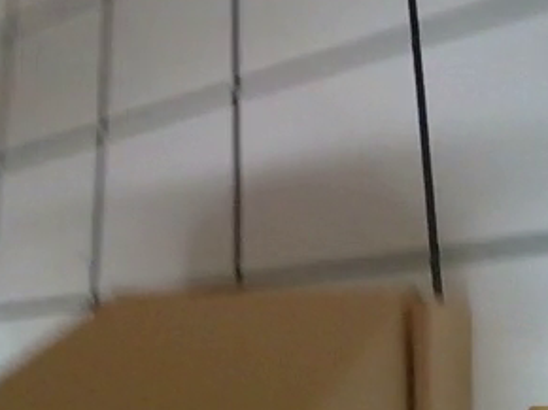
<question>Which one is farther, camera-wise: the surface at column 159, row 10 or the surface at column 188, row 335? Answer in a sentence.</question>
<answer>Seen from the camera, of the surface at column 159, row 10 and the surface at column 188, row 335 the further one is the surface at column 159, row 10.</answer>
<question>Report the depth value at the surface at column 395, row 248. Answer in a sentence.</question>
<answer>The depth of the surface at column 395, row 248 is 31.7cm.</answer>
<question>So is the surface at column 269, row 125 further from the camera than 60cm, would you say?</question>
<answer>no</answer>
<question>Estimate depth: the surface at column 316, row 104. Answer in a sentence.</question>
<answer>The surface at column 316, row 104 has a depth from the camera of 35.5cm.</answer>
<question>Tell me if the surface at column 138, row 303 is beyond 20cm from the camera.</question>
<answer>yes</answer>
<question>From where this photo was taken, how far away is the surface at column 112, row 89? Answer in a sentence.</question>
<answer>The surface at column 112, row 89 sits 44.1cm from the camera.</answer>
